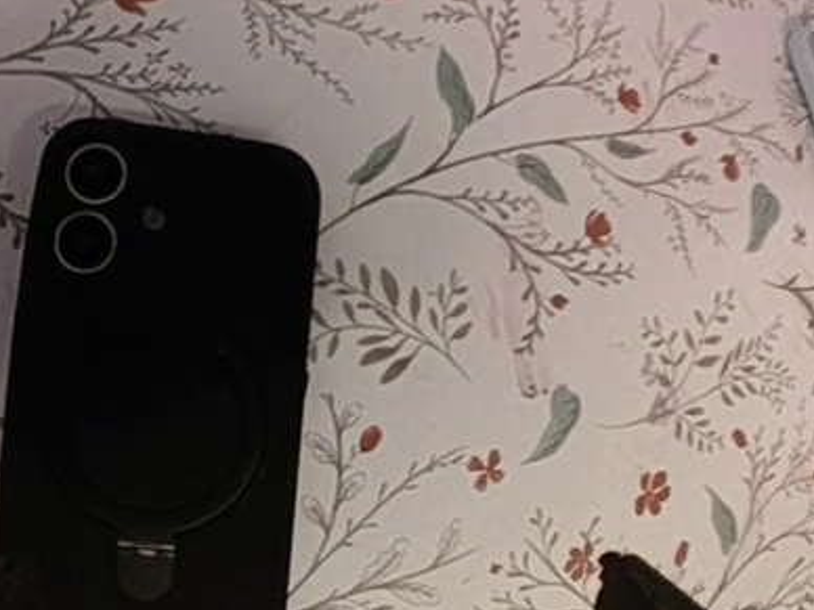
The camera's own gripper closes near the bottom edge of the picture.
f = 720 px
The TCP must translate sideways to align with the black phone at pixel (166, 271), by 3.7 centimeters left.
The remaining forward travel before the fingers are even with the black phone is 9.3 centimeters.
In the eye-in-hand camera, the up/down gap between the gripper's aim and the black phone is 0.4 centimeters up.
